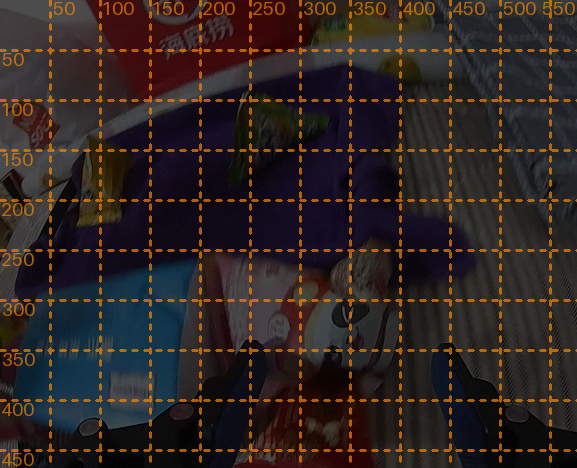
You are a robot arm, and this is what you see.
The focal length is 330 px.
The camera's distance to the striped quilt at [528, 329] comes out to five inches.
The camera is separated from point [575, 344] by five inches.
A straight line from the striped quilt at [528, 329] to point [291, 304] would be five inches long.
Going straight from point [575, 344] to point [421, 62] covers eleven inches.
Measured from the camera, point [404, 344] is six inches away.
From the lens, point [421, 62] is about ten inches away.
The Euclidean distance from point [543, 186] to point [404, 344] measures five inches.
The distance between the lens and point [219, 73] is thirteen inches.
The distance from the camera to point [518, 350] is five inches.
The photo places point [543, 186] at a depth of six inches.
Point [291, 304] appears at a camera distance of five inches.
